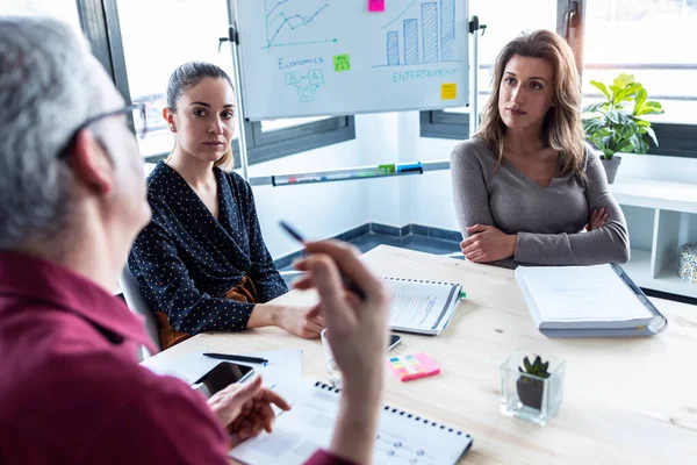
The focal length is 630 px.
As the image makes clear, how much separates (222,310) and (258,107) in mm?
1608

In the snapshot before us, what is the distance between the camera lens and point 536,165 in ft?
6.66

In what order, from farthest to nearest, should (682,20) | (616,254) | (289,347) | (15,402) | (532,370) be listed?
(682,20) → (616,254) → (289,347) → (532,370) → (15,402)

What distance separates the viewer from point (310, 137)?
380 cm

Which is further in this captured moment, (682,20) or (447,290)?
(682,20)

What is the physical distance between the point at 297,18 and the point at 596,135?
1486 millimetres

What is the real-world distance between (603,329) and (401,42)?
1889 mm

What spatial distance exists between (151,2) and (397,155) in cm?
180

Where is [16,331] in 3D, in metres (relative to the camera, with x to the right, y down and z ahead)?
(-0.30, 0.09, 0.57)

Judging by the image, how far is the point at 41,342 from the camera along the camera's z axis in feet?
1.81

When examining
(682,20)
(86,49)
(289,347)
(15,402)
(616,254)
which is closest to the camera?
(15,402)

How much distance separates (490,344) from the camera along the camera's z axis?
4.14 ft

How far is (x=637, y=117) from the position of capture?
2.93 m

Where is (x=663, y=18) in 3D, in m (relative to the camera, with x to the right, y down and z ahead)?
(1.54, -1.04, 3.06)

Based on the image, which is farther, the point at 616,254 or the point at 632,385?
the point at 616,254

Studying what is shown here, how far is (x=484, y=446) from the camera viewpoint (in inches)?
36.9

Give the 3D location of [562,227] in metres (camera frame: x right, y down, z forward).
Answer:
(0.67, -0.02, 1.97)

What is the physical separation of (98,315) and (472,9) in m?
3.40

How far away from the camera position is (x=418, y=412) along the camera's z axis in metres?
1.04

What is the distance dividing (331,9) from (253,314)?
1782 mm

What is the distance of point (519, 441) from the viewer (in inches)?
37.4

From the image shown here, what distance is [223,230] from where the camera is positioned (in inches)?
68.5
